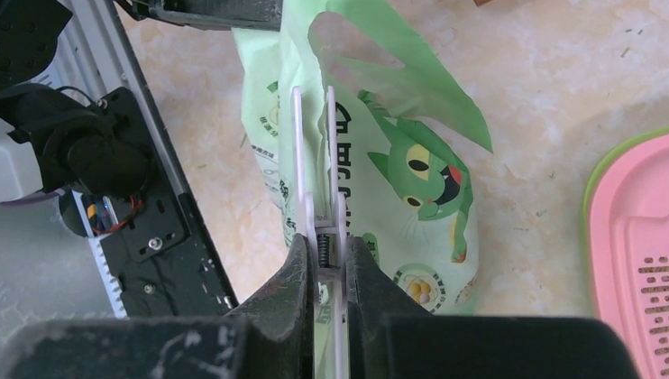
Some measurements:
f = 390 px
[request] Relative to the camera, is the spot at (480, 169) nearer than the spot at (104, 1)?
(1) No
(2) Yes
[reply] (2)
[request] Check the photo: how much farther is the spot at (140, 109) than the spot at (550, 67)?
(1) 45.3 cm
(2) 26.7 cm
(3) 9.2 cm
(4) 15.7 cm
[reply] (3)
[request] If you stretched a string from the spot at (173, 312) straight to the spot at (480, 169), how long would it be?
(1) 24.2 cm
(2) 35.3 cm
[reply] (2)
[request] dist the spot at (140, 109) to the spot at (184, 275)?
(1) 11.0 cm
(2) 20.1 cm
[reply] (2)
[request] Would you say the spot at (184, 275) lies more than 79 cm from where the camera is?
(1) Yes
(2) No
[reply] (2)
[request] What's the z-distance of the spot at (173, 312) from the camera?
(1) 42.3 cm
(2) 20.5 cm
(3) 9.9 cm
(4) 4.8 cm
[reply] (1)
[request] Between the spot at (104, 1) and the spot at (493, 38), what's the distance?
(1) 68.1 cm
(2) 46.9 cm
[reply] (2)
